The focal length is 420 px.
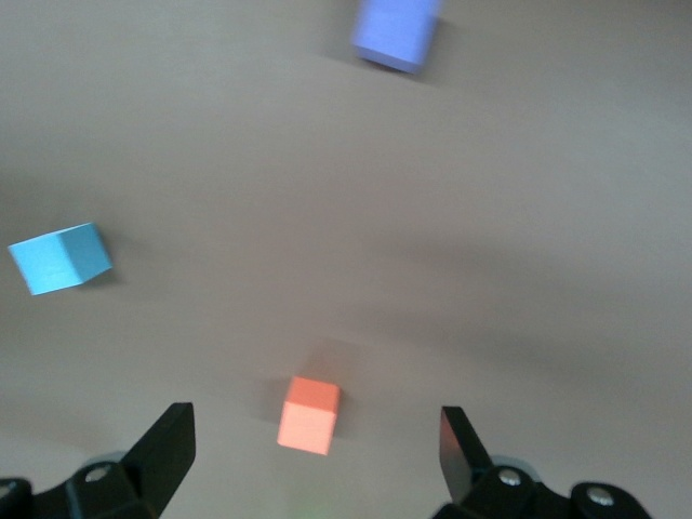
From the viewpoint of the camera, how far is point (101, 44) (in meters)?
0.443

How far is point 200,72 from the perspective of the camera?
1.466 feet

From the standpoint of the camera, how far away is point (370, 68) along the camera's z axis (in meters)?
0.438

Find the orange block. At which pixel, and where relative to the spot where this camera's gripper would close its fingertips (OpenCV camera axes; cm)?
[308,414], offset (-3.7, 12.4, 33.5)

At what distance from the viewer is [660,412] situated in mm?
538

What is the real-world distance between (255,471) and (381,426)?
0.647ft

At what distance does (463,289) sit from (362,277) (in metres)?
0.122

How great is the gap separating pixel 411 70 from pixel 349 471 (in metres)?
0.523

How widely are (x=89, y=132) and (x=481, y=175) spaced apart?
44.6 cm

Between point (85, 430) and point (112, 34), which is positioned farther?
point (85, 430)

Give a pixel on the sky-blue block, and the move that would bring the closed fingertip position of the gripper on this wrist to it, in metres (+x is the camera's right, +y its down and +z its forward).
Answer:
(63, 257), offset (-0.303, -0.063, 0.291)

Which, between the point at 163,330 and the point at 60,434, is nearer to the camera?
the point at 163,330

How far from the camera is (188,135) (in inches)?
18.37

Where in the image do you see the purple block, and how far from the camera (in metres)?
(396, 30), 0.372 metres

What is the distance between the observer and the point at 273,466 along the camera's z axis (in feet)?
1.947

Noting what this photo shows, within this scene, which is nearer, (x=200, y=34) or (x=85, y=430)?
(x=200, y=34)

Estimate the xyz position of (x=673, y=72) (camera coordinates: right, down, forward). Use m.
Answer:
(0.333, -0.193, 0.426)

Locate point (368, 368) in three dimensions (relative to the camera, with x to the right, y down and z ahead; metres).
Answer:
(0.025, 0.138, 0.540)

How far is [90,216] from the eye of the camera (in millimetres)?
500

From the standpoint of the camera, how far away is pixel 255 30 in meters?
0.432
